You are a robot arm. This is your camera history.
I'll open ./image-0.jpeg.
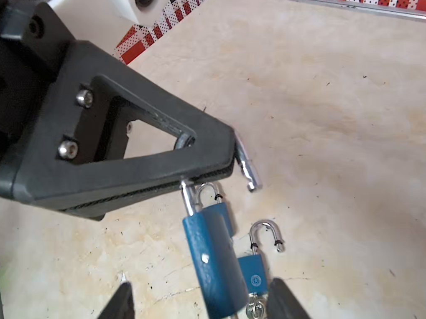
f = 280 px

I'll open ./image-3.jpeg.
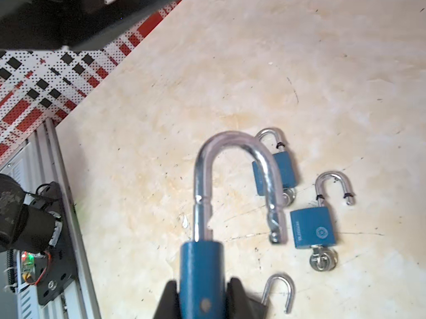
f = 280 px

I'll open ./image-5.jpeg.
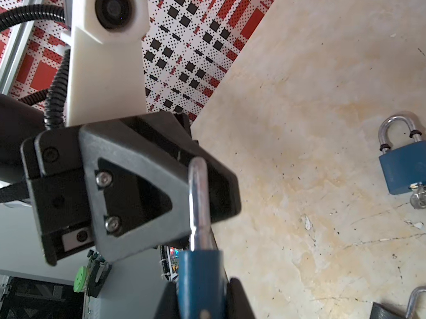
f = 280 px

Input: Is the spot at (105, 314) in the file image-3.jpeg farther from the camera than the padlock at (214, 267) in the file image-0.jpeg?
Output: yes
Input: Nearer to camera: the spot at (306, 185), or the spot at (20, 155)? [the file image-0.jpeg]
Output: the spot at (20, 155)
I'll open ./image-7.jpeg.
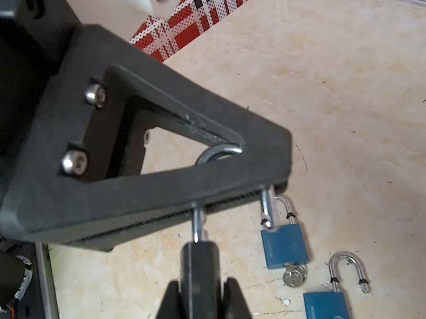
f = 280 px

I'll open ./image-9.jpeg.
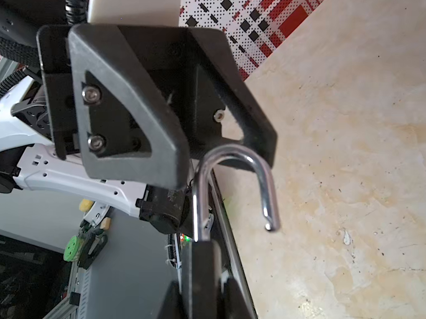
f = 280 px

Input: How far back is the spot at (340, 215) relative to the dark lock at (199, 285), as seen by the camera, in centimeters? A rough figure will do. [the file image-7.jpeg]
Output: around 25 centimetres
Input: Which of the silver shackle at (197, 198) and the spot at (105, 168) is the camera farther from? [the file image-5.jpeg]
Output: the spot at (105, 168)
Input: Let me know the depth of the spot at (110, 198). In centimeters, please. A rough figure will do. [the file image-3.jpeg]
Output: around 45 centimetres
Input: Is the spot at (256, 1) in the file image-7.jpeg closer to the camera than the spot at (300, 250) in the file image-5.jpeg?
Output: no
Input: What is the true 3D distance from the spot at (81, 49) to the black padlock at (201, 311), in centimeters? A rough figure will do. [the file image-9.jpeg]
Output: around 10 centimetres
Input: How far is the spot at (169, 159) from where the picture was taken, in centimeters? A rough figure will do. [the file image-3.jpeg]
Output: around 43 centimetres
